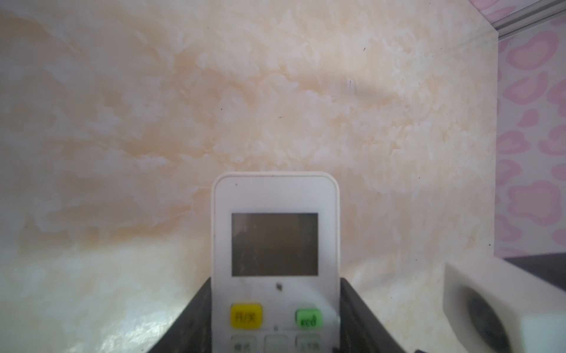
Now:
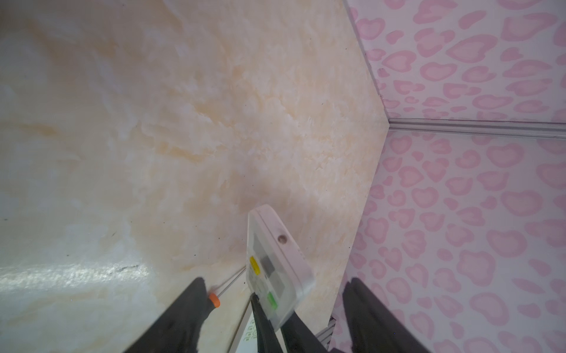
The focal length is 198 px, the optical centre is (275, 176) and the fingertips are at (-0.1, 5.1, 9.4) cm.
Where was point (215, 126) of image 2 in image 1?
[177, 165]
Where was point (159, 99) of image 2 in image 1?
[53, 165]
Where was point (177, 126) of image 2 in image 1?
[103, 195]
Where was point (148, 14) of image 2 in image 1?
out of view
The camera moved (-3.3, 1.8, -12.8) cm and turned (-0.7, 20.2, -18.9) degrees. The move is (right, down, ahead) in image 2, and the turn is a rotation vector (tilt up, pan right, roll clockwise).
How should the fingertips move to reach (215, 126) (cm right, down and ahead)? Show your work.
Match in image 1: (177, 165)
Lens distortion: small
With the camera's turn undone = (177, 165) rotated by (0.7, -20.2, 18.9) degrees = (81, 105)
Parallax in x = 81 − 215 = -134 px
Pixels from centre = 81 − 275 = -194 px
Depth = (focal length × move right − pixels from centre × move ahead) / parallax = (198 × (-3.3) − (-194) × (-12.8)) / (-134) = (-653.4 − 2483.2) / (-134) = -3136.6 / (-134) = 23.4 cm
Right of the camera ≈ -7.1 cm
Down from the camera ≈ -5.5 cm
Offset = (right, down, depth) − fingertips = (-7.1, -5.5, 23.4) − (-0.1, 5.1, 9.4) = (-7.0, -10.6, 14.0) cm
Would closing now pinch that exact spot? no
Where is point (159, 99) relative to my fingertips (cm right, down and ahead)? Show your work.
Match in image 1: (53, 165)
Lens distortion: small
With the camera's turn undone = (53, 165) rotated by (0.7, -20.2, 18.9) degrees = (-190, 8)
Parallax in x = -190 − 159 = -349 px
Pixels from centre = -190 − 275 = -465 px
Depth = (focal length × move right − pixels from centre × move ahead) / parallax = (198 × (-3.3) − (-465) × (-12.8)) / (-349) = (-653.4 − 5952) / (-349) = -6605.4 / (-349) = 18.9 cm
Right of the camera ≈ -11.1 cm
Down from the camera ≈ -6.9 cm
Offset = (right, down, depth) − fingertips = (-11.1, -6.9, 18.9) − (-0.1, 5.1, 9.4) = (-11.0, -12.0, 9.5) cm
Would closing now pinch that exact spot? no
